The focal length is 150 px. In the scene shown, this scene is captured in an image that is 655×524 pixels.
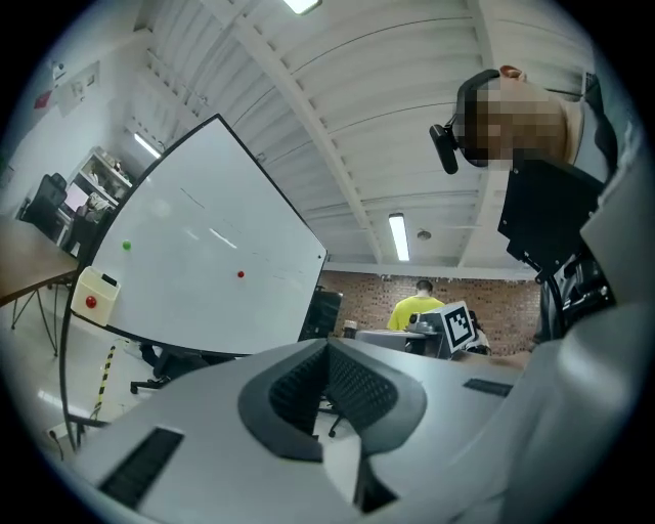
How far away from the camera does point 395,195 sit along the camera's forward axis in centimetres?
240.5

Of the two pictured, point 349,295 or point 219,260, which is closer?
point 219,260

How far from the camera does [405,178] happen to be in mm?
2055

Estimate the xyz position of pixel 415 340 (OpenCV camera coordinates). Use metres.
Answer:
(0.133, 0.127, 0.208)

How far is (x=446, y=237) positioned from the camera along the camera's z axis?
286.0cm

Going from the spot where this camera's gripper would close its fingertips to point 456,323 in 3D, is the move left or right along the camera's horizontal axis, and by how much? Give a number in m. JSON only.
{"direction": "right", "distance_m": 0.197}

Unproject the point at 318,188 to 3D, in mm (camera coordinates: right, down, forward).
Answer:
(-212, -1336, 2760)

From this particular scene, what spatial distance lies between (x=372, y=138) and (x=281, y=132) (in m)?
1.304

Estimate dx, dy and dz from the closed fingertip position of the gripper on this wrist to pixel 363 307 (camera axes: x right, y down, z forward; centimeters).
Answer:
(84.9, 117.2, 365.0)

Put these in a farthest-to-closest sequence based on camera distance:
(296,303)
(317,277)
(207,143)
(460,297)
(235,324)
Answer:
1. (460,297)
2. (317,277)
3. (296,303)
4. (235,324)
5. (207,143)

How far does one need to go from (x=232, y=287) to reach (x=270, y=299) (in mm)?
295

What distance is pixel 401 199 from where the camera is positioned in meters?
2.417

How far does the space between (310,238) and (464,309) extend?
4.033 feet

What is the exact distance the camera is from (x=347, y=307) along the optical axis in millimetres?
3944

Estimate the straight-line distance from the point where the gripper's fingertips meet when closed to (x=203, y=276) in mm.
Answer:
754

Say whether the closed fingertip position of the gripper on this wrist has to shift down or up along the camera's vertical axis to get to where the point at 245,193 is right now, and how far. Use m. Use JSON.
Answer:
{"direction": "up", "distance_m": 0.413}

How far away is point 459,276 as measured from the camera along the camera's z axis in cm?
308.7

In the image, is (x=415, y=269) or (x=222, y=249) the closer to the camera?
(x=222, y=249)

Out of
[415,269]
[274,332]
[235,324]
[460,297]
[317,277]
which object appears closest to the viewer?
[235,324]

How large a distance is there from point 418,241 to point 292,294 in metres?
3.200

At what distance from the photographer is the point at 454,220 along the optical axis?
7.891ft

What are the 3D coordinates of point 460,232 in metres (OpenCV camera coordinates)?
(2.681, -0.548, 2.606)

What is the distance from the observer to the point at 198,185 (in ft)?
1.713

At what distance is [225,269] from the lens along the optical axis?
68.8 centimetres

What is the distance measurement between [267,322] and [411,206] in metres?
2.790

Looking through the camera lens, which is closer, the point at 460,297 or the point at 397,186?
the point at 397,186

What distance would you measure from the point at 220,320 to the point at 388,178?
2.612 meters
